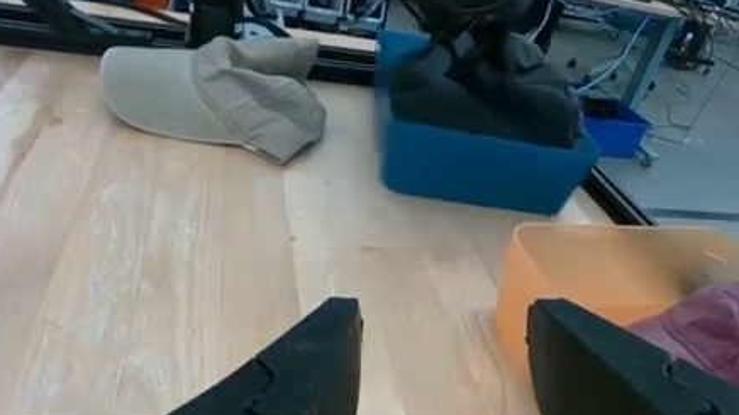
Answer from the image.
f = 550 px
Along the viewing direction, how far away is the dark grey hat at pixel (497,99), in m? 0.466m
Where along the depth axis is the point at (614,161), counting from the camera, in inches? 109.6in
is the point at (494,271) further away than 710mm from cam No
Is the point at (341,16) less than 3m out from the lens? Yes
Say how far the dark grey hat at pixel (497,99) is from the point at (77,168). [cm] 33.5cm
